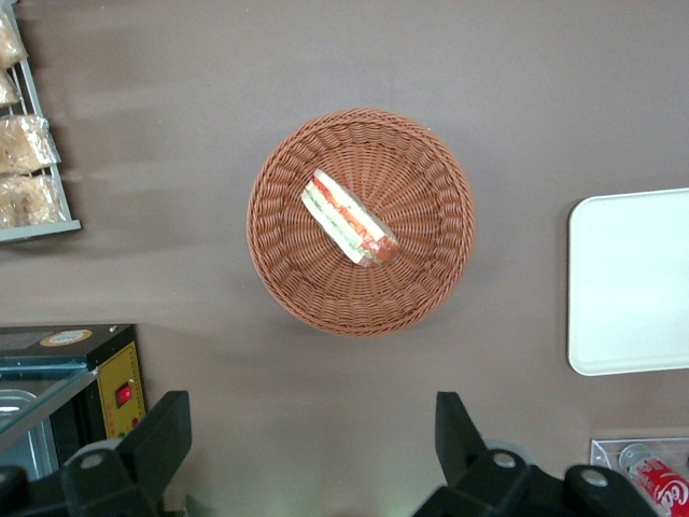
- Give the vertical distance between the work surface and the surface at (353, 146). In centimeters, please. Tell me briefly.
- It's 1.5 cm up.
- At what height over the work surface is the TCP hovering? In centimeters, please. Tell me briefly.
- I'd estimate 44.1 cm.
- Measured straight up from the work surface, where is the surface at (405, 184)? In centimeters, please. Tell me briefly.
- It's 1.5 cm up.
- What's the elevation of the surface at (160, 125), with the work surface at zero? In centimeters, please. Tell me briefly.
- Its height is 0.0 cm.
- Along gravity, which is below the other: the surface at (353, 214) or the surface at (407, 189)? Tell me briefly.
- The surface at (407, 189) is lower.
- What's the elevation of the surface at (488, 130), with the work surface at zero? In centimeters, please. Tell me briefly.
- Its height is 0.0 cm.
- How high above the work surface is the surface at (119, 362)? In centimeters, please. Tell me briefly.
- Its height is 6.0 cm.
